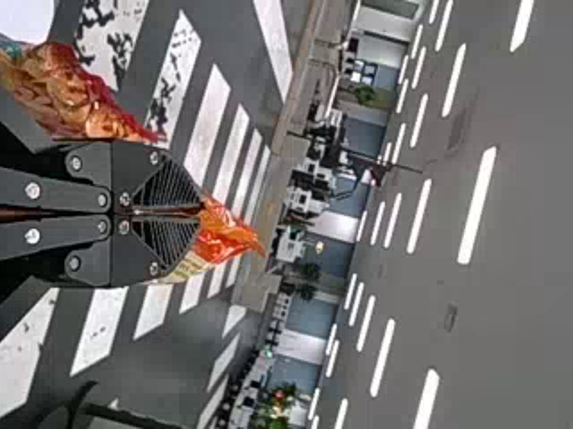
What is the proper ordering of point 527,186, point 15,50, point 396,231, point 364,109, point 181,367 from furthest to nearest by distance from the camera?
point 364,109
point 396,231
point 181,367
point 527,186
point 15,50

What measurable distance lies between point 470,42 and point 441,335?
16.084 ft

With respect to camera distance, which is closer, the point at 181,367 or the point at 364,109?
the point at 181,367

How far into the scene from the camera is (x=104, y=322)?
2580mm

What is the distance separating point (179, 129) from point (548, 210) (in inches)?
107.04

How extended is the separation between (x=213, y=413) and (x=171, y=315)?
531.1 cm

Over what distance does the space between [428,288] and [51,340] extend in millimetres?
4164

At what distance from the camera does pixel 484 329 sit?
3.085m

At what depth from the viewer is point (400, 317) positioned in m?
5.916

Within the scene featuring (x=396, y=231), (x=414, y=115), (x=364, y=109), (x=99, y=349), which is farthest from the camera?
(x=364, y=109)

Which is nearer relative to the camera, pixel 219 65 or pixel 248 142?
pixel 219 65

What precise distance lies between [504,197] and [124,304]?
128.09 inches

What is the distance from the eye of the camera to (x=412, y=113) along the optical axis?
9.775 meters

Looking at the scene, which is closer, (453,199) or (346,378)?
(453,199)

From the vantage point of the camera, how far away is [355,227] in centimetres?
1567.9

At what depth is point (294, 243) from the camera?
9.578 metres

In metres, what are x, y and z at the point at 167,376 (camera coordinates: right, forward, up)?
(-1.241, 4.216, -1.712)

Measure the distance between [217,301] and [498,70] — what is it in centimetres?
472.5

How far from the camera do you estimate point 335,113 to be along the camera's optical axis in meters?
9.288

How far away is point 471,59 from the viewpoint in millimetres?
5702

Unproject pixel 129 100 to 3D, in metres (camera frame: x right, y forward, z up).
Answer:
(-0.837, 2.169, 0.615)

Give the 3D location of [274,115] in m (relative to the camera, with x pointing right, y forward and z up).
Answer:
(-0.163, 5.994, 1.527)

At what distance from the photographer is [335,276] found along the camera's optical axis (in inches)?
619.77
